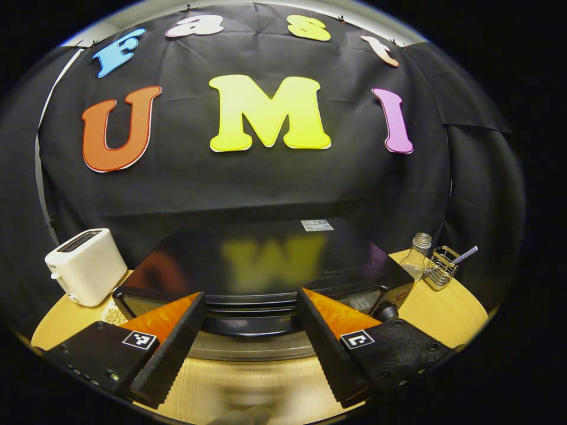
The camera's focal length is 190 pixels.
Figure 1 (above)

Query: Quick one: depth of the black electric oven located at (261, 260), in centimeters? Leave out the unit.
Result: 20.0
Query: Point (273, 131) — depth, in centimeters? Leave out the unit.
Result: 46.5
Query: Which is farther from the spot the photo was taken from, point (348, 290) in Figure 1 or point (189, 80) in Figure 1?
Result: point (189, 80) in Figure 1
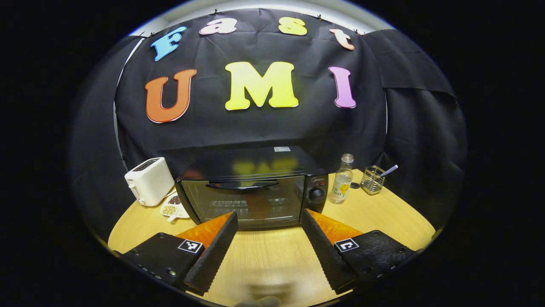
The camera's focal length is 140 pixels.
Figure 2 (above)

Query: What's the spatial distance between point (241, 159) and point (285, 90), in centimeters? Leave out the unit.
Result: 45.8
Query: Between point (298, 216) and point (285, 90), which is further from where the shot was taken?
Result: point (285, 90)
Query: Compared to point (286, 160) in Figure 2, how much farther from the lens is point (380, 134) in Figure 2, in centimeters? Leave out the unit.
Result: 41.3
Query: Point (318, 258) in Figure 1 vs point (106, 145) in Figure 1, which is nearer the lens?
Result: point (318, 258) in Figure 1
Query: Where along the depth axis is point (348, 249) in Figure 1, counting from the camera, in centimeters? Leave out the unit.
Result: 22.2
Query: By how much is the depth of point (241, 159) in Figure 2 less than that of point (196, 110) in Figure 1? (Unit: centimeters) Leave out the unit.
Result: 6.9
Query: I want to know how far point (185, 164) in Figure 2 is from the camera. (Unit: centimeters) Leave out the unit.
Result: 56.6
